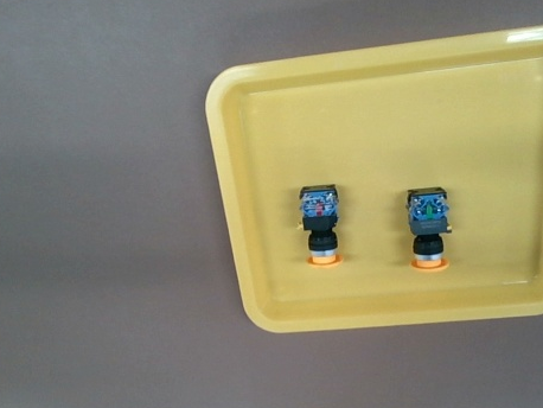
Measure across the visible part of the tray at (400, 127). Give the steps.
Real size ~ 26.7 cm
Opposite edges: (398, 45), (433, 321)
Size in the image = sqrt((433 - 398)**2 + (321 - 45)**2) = 278 px
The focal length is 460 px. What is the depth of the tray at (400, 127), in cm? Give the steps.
Distance from the camera = focal length * real size / size in the image = 460 * 26.7 / 278 = 44.2 cm
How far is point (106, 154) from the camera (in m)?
0.459
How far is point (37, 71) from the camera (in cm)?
43.2
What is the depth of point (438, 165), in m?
0.441
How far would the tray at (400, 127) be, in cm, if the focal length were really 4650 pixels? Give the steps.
Distance from the camera = focal length * real size / size in the image = 4650 * 26.7 / 278 = 446.6 cm
